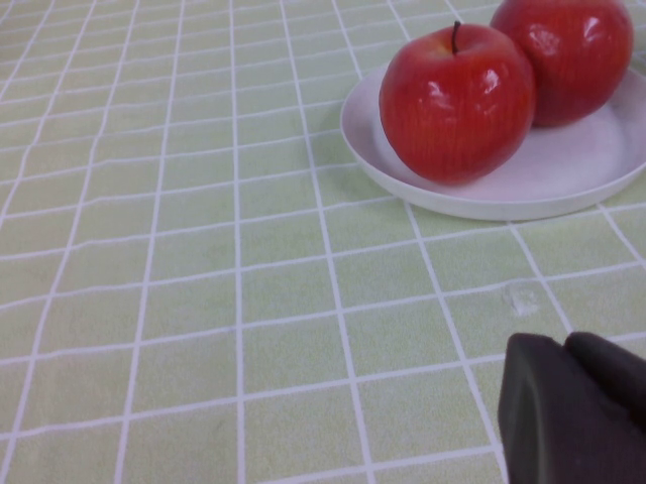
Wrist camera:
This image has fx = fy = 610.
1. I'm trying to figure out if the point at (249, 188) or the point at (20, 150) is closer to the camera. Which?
It's the point at (249, 188).
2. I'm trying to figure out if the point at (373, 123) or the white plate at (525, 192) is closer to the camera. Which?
It's the white plate at (525, 192).
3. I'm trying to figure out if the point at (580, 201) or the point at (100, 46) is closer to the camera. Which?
It's the point at (580, 201).
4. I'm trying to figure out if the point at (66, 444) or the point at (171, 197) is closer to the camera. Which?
It's the point at (66, 444).
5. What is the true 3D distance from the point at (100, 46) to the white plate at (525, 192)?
Somewhere around 41.1 cm.
